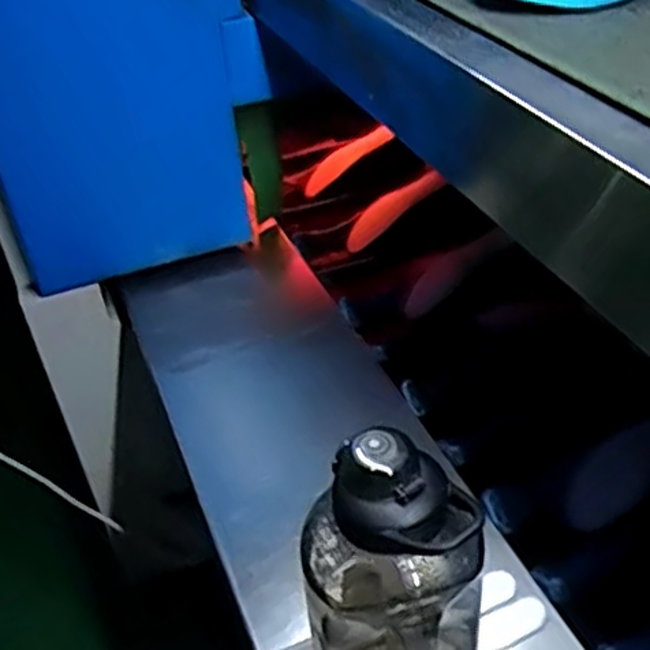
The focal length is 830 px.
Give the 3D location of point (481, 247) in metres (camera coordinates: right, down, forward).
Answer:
(0.205, -0.101, 1.079)

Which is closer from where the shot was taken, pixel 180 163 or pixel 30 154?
pixel 30 154

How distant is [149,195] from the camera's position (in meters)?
0.989

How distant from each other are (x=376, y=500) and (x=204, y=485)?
15.25 inches

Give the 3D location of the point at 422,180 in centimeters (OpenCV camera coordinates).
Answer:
(15.2, -22.3, 127.9)

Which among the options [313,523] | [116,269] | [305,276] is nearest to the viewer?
[313,523]

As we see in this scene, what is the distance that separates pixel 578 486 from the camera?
2.697ft

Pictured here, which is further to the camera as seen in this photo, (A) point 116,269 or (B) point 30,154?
(A) point 116,269

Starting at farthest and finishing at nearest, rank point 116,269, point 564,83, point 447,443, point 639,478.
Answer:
point 116,269, point 447,443, point 639,478, point 564,83

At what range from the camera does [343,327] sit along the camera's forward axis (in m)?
1.111

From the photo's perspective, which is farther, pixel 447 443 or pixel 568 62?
pixel 447 443

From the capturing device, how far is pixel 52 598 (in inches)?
59.53

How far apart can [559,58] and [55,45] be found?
39.2cm

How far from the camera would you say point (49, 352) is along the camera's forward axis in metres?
1.165

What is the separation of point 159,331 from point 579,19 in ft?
2.130

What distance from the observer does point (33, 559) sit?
1475 mm

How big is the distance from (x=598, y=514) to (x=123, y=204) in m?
0.624

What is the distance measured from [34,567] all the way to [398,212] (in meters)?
0.882

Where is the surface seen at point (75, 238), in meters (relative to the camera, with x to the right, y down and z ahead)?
(-0.296, -0.103, 1.003)

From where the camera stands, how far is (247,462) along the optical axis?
34.88 inches

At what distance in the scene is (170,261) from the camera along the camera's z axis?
1.112 m

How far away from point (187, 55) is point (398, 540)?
0.645 metres

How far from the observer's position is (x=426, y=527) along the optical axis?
0.538m
